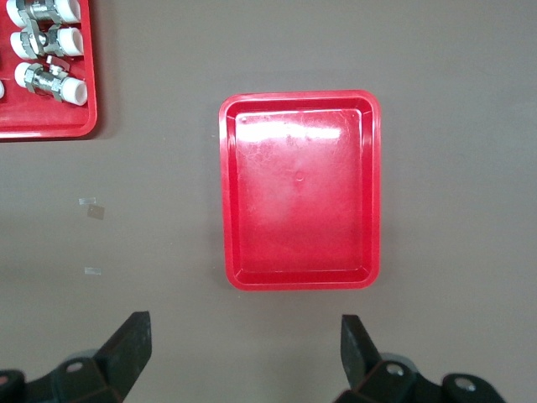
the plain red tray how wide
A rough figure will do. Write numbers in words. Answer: ten inches
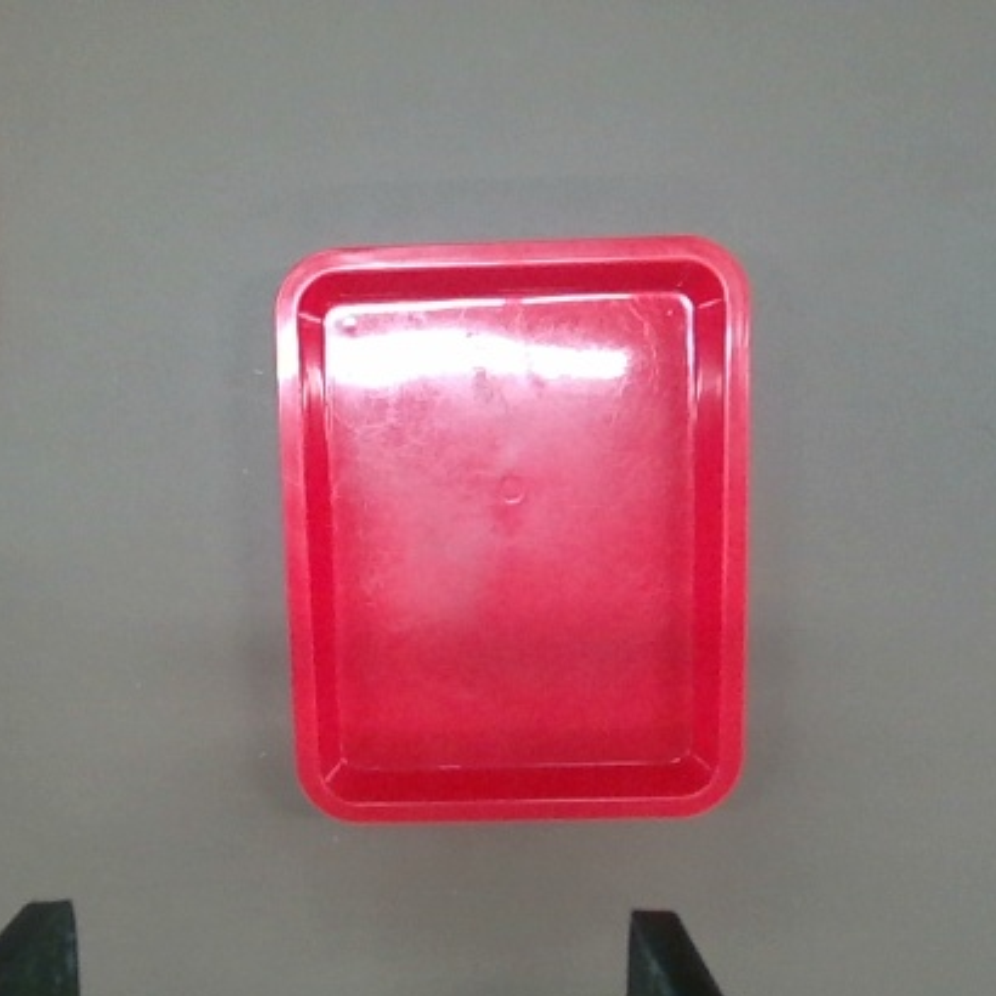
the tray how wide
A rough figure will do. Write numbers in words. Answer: ten inches
